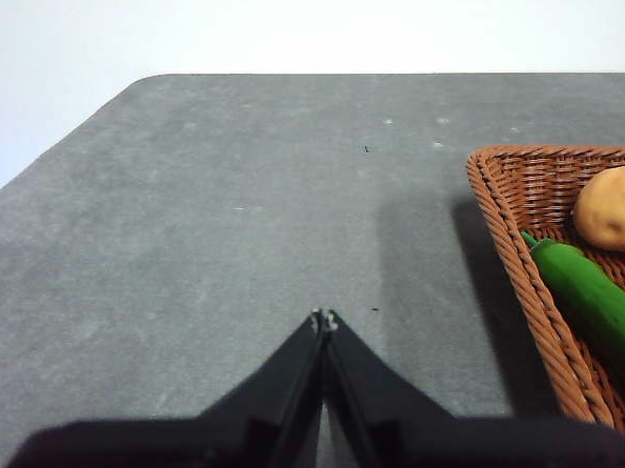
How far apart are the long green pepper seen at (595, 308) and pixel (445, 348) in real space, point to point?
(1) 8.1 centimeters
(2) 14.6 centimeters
1
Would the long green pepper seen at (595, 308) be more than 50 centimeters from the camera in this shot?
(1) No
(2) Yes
1
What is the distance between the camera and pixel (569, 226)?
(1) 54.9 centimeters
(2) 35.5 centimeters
2
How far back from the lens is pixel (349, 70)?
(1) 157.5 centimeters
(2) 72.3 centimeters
2
